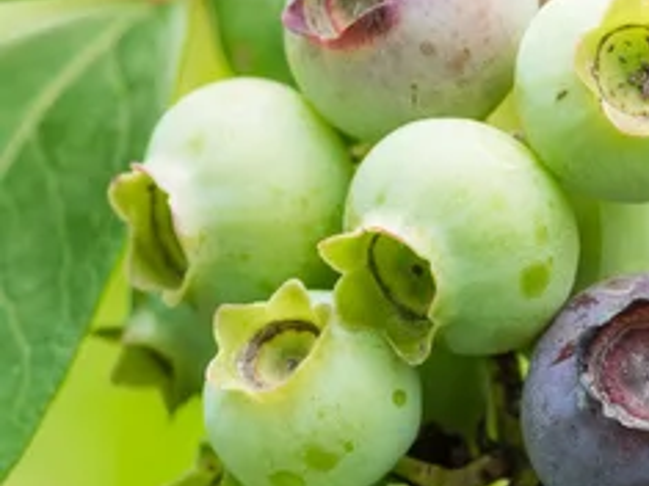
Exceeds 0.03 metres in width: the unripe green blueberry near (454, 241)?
no
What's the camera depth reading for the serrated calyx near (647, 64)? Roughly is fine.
About 0.19 metres from the camera.
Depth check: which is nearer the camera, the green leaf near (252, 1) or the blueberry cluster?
The blueberry cluster is the nearer one.
